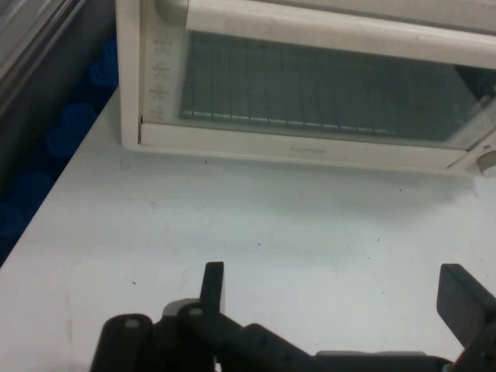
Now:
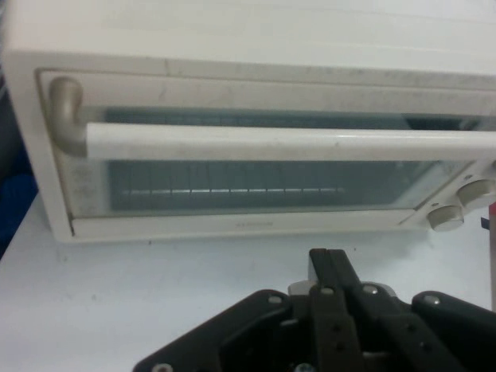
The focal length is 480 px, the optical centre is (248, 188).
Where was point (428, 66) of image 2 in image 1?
out of view
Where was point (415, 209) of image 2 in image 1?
[467, 150]
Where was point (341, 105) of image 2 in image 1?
[419, 12]
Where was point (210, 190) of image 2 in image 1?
[266, 117]
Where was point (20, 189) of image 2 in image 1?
[78, 116]
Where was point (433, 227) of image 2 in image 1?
[482, 171]
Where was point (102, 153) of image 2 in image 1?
[199, 22]
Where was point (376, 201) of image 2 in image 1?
[430, 138]
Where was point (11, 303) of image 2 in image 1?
[77, 200]
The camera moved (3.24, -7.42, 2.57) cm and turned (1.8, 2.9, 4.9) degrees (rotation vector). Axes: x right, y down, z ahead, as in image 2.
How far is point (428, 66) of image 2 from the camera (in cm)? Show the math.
Match in image 1: out of view, so can't triangulate
Depth ~ 35.3 cm
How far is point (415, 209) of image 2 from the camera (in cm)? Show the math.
Match in image 1: (467, 150)
Lens distortion: small
With the camera's turn undone = (467, 150) rotated by (-1.8, -2.9, -4.9) degrees = (435, 149)
Disparity in y = 149 - 209 = -60 px
Pixels from centre = 149 - 188 = -39 px
Depth = (focal length * move down - pixels from centre * move ahead) / disparity = (480 * (-7.42) - (-39) * 2.57) / (-60) = (-3561.6 - (-100.23)) / (-60) = -3461.37 / (-60) = 57.7 cm
